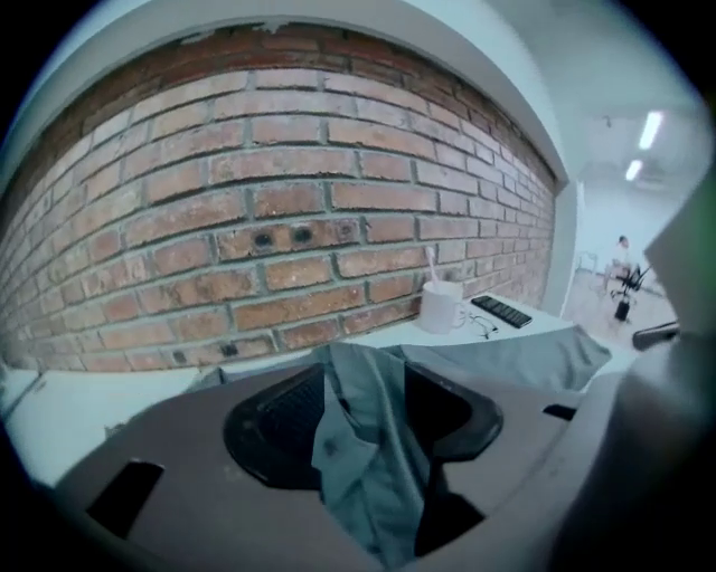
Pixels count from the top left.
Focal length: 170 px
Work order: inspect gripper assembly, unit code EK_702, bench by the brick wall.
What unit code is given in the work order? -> EK_702
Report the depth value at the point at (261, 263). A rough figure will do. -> about 9 inches
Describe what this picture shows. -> A gripper holds a grey-green cloth over a white surface beside a brick wall, with a white mug and a dark keypad-like object nearby and a seated person in a bright room in the background.
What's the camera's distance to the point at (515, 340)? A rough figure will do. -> about 10 inches
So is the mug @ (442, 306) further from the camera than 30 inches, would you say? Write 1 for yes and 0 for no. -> 0
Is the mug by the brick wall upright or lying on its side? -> Upright
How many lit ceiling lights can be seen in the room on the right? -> Two
